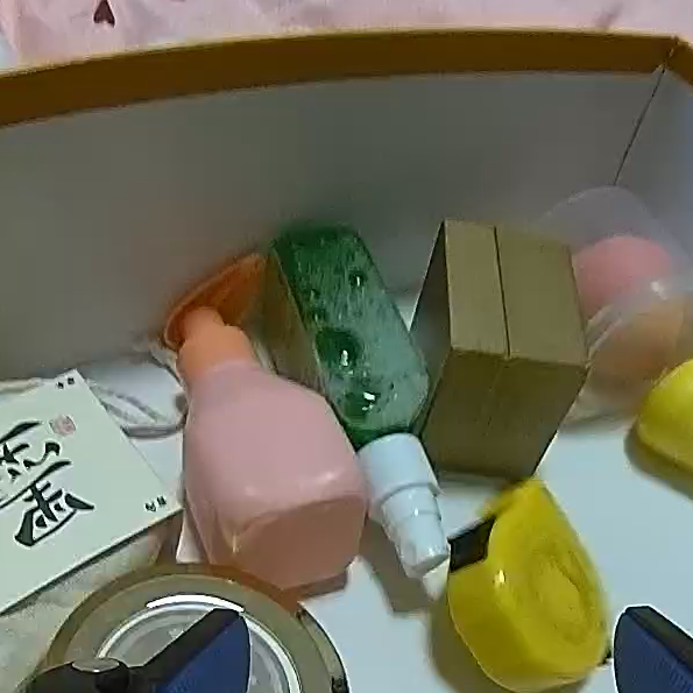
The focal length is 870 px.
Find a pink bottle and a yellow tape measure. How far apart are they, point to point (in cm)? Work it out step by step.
Pink bottle: at (262, 459), depth ≈ 22.3 cm
Yellow tape measure: at (529, 601), depth ≈ 22.1 cm
Gap across the image ≈ 7.8 cm
Depth gap = 22.3 - 22.1 = 0.2 cm
Distance = √(gap across the image² + depth gap²) = √(7.8² + 0.2²) = 7.8 cm
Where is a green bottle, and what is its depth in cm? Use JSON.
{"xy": [351, 340], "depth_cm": 25.9}
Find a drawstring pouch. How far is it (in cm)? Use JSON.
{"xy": [28, 630], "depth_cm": 19.3}
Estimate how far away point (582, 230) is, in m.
0.317
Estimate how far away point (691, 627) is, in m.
0.275
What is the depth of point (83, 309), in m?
0.251
